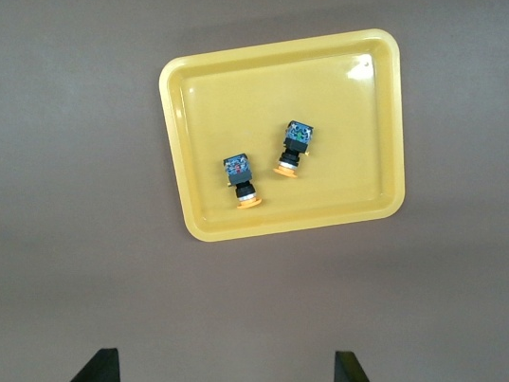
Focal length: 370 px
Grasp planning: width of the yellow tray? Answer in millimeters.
332 millimetres.
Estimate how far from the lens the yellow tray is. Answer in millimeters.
536 millimetres.
